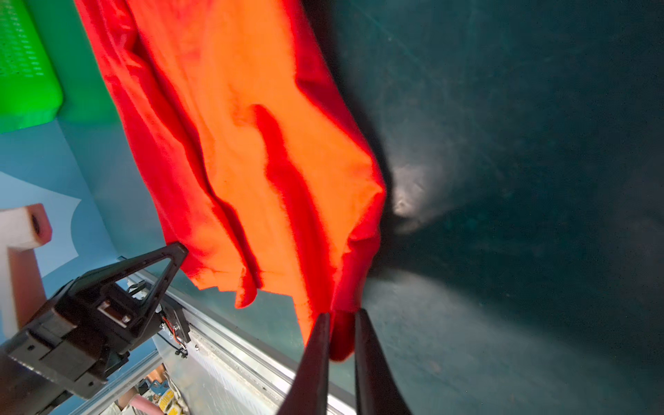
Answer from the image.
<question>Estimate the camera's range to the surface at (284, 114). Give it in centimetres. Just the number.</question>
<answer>10.4</answer>
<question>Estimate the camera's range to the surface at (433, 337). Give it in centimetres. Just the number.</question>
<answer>11.2</answer>
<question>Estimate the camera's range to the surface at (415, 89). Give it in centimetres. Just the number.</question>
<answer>8.4</answer>
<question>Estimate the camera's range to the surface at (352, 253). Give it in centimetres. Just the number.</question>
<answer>10.0</answer>
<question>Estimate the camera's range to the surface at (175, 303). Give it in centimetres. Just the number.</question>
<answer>36.5</answer>
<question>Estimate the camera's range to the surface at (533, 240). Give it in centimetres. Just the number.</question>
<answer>7.7</answer>
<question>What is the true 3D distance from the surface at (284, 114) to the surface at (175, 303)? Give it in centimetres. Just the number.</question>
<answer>39.2</answer>
